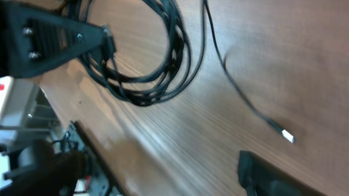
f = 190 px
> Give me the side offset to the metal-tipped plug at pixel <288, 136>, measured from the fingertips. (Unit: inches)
5.9 inches to the right
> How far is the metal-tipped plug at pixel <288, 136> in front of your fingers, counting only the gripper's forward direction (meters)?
0.109 meters
